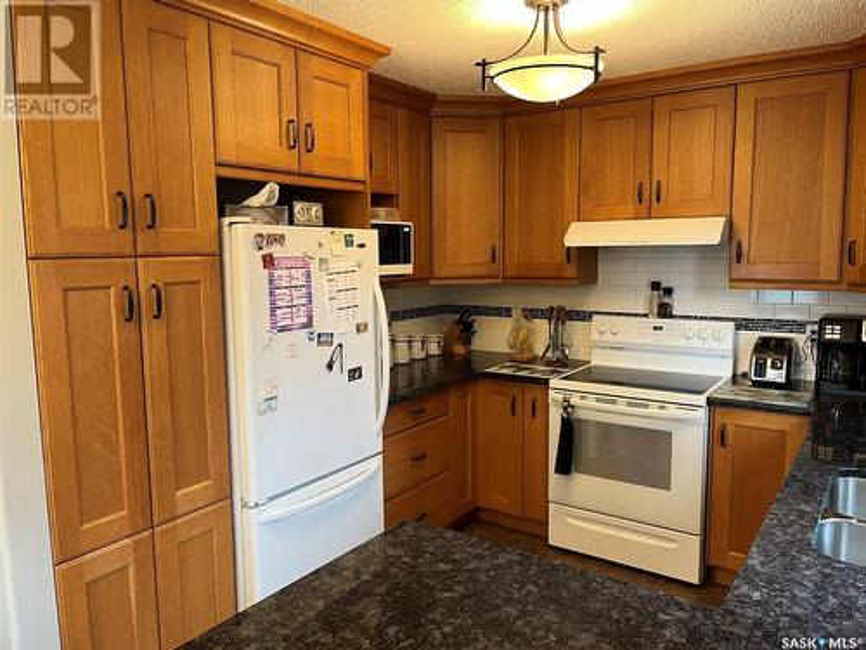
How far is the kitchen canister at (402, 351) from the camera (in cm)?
366.2
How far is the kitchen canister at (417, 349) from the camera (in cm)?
380.1
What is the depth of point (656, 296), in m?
3.533
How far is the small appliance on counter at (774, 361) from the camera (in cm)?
303.6
